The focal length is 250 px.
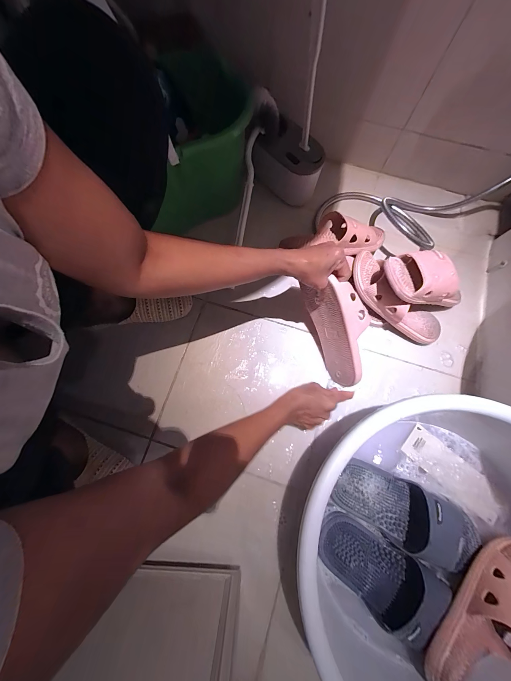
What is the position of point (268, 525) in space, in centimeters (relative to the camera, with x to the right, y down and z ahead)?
(2.2, 32.6, 44.3)

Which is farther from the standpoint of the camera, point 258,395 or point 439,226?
point 439,226

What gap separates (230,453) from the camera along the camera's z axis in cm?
32.2

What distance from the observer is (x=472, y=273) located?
1.857ft

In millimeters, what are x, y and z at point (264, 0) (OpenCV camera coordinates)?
(15, -581, 428)

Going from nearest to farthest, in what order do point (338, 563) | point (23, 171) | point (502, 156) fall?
point (23, 171)
point (338, 563)
point (502, 156)

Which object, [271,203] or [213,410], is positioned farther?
[271,203]

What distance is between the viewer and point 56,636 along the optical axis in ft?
0.460

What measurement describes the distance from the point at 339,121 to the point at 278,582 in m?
0.941

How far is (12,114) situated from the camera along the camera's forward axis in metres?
0.141

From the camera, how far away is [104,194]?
8.50 inches

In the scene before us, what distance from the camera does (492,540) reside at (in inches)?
16.06

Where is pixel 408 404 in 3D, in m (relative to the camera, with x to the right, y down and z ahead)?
(0.219, 0.091, 0.359)

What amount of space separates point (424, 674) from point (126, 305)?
744 millimetres

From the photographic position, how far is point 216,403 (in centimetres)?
49.9

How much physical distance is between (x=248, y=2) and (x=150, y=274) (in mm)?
539

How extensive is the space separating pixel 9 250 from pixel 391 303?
515 mm

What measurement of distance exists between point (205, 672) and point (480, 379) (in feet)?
2.093

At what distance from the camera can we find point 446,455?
1.472 ft

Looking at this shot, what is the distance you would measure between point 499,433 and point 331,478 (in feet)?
1.145

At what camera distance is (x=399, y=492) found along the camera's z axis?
0.425 m

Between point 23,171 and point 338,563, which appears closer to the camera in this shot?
point 23,171

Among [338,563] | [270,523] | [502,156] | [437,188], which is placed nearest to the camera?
[338,563]
